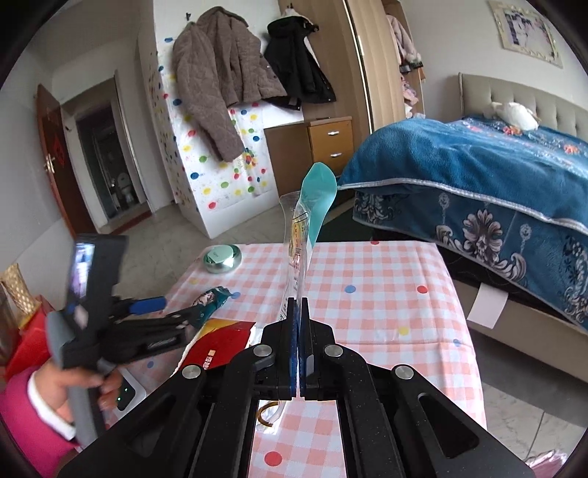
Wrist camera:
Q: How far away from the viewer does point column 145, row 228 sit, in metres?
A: Along the camera's viewing axis, point column 145, row 228 is 2.043m out.
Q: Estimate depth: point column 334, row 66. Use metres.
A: The range from the camera to point column 334, row 66 is 1.120m.
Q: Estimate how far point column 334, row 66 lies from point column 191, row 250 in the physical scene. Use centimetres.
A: Point column 334, row 66 lies at a distance from point column 191, row 250 of about 156.6cm.
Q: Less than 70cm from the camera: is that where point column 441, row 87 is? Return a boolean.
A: False
